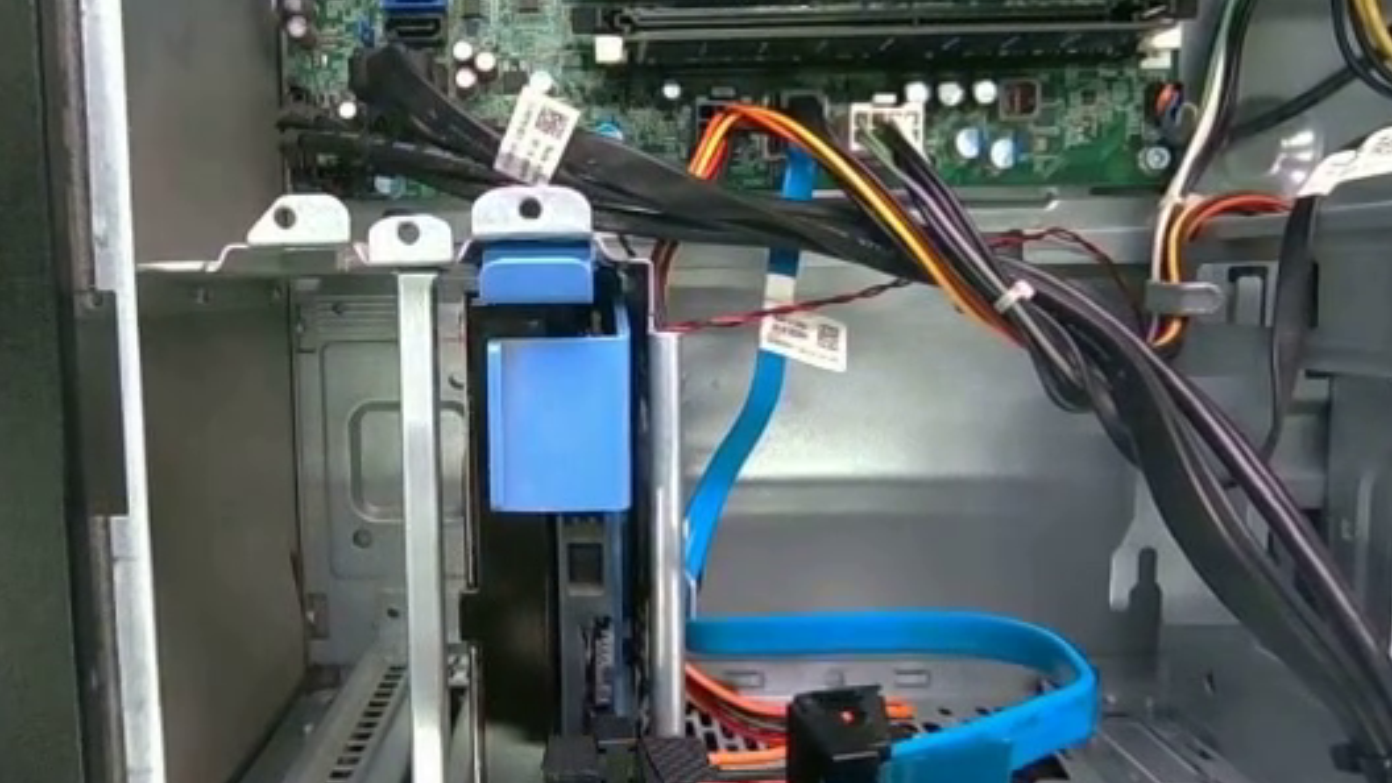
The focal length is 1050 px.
The image puts the blue plastic latch at 554,388 at a depth of 15.5 cm.
The width across the blue plastic latch at 554,388 works out to 2.1 cm.
